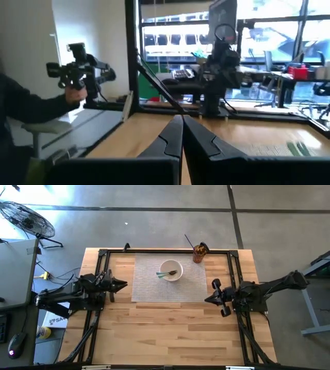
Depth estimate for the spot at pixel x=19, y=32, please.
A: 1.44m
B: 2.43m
B
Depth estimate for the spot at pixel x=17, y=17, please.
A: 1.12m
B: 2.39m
B
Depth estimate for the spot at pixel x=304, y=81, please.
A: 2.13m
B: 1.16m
A
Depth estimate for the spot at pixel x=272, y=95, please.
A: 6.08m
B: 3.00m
B
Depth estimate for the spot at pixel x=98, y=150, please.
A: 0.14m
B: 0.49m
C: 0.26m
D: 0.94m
B
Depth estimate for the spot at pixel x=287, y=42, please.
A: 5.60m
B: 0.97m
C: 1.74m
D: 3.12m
D
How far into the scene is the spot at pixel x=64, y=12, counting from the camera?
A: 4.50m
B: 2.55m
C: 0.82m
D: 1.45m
B
